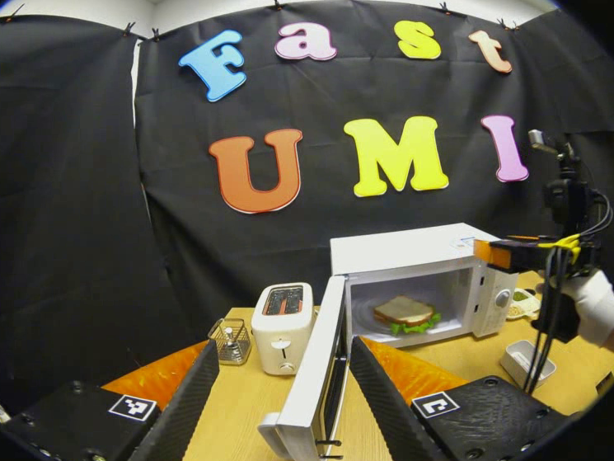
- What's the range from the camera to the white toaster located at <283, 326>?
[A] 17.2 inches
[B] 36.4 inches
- A
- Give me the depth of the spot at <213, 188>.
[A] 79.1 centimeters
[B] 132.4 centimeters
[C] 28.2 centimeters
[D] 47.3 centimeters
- A
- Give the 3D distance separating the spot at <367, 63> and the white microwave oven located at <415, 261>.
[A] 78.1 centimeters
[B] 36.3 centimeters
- A
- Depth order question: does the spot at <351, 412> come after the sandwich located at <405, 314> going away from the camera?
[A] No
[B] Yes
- A
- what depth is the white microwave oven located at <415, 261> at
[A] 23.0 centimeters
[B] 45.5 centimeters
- B
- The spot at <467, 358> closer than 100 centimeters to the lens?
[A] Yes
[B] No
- A
